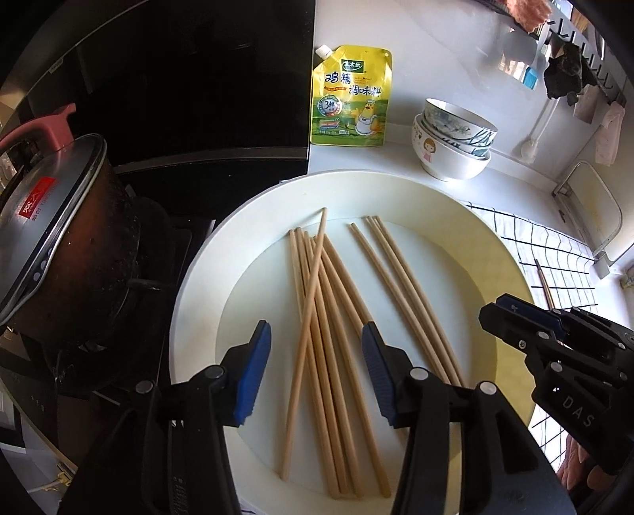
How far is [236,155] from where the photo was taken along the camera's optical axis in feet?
1.096

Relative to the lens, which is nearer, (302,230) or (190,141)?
(302,230)

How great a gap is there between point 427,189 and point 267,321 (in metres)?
0.187

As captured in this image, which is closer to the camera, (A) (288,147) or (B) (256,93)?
(B) (256,93)

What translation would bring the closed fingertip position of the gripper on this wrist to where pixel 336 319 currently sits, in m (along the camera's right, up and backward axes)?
(0.016, -0.008, -0.060)

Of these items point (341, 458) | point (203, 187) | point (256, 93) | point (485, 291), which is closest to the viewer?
point (341, 458)

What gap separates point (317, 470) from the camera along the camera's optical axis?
0.131 meters

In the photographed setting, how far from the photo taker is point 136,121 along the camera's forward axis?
255 millimetres

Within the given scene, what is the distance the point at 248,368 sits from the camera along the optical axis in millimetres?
82

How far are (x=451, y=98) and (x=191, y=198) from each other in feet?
1.479

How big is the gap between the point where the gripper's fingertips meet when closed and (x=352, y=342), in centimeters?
6.8

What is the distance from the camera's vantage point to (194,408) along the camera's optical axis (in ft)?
0.188

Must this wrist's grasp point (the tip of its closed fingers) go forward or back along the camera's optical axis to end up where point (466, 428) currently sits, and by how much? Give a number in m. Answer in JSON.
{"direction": "back", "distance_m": 0.075}

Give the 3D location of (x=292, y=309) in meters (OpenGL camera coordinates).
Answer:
(-0.020, -0.036, -0.196)

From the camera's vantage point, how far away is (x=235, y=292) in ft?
0.655

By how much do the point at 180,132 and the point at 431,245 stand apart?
387mm

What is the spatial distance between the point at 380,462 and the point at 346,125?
16.57 inches

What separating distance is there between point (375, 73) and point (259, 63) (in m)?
0.177

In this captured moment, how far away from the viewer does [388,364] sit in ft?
0.273

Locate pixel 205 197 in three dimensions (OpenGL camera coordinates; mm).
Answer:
(-148, 91, -291)

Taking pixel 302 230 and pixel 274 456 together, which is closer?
pixel 274 456

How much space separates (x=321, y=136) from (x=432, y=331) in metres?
0.327

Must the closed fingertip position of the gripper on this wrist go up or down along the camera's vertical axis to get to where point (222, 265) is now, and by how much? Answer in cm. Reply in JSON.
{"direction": "up", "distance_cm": 3.5}

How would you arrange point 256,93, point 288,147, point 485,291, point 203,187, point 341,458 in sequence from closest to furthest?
point 341,458 → point 485,291 → point 256,93 → point 203,187 → point 288,147

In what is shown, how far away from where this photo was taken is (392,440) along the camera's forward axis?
0.145 metres

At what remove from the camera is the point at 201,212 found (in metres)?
0.276

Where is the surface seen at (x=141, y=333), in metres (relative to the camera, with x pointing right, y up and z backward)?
(-0.161, -0.063, -0.174)
